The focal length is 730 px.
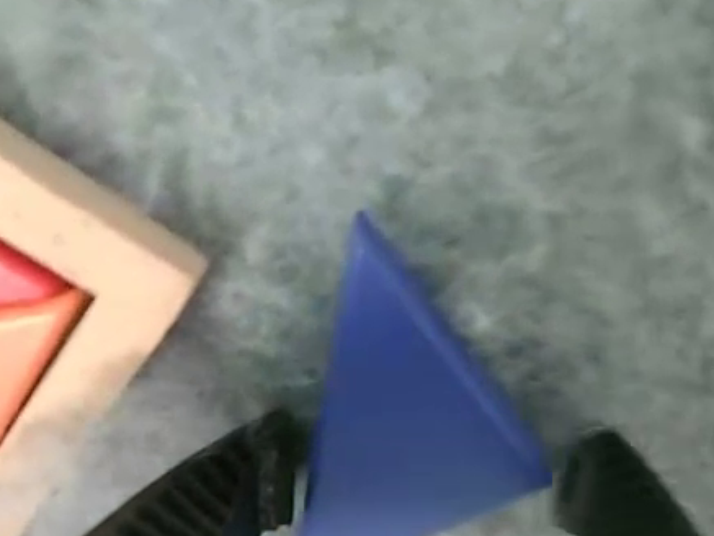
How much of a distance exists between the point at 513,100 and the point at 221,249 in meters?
0.042

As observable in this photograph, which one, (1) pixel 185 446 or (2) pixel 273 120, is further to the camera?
(1) pixel 185 446

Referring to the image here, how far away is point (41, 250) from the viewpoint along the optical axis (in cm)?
8.8

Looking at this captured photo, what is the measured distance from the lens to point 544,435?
0.360 feet

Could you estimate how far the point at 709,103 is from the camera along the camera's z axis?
90mm

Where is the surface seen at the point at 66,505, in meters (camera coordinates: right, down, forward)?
(-0.047, 0.039, 0.117)

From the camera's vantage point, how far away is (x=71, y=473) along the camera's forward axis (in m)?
0.114

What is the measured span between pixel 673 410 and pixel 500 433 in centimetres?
2.6

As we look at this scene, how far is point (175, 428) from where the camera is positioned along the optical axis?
0.362 ft

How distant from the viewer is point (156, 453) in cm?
11.2

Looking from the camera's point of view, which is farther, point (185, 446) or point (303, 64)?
point (185, 446)

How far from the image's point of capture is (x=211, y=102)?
0.296 feet

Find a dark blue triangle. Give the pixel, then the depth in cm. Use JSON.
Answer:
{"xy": [396, 397], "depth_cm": 10.2}

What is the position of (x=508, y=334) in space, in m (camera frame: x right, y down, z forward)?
(0.021, 0.009, 0.103)

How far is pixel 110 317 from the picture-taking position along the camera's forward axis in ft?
0.301
